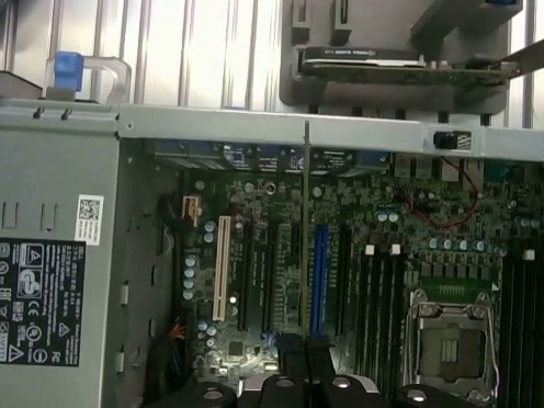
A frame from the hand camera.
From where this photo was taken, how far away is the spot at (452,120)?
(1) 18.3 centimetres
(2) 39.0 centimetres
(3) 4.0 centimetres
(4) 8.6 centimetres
(2) 39.0 centimetres
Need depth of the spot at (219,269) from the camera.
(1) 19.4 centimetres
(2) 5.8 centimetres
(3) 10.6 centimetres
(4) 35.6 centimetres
(4) 35.6 centimetres
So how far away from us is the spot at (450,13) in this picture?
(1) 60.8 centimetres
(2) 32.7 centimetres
(2) 32.7 centimetres
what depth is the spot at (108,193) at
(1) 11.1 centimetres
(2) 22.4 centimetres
(2) 22.4 centimetres
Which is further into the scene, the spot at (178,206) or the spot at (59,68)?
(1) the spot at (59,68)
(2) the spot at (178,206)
(2) the spot at (178,206)
